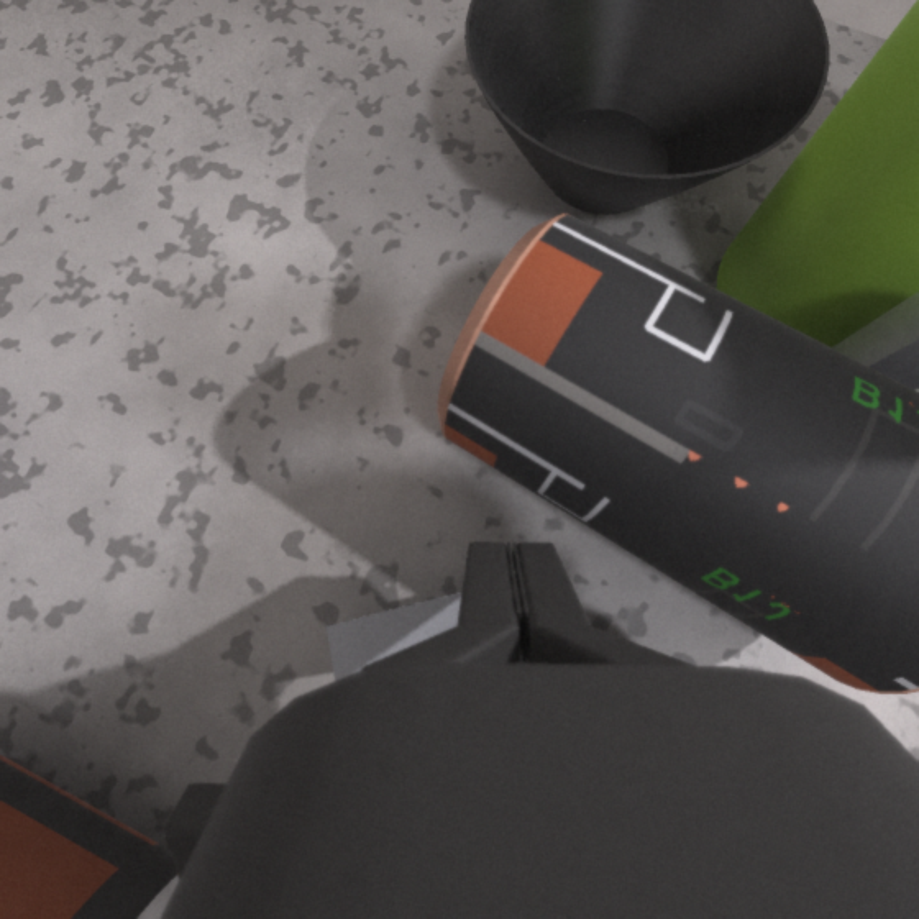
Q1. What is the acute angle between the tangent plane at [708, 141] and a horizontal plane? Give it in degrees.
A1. 55

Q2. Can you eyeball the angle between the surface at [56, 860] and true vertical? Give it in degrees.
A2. 14

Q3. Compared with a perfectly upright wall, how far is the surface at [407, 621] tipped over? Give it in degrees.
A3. 90

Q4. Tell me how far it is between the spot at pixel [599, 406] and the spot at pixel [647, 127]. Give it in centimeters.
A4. 15.9

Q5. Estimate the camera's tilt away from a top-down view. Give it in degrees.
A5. 15

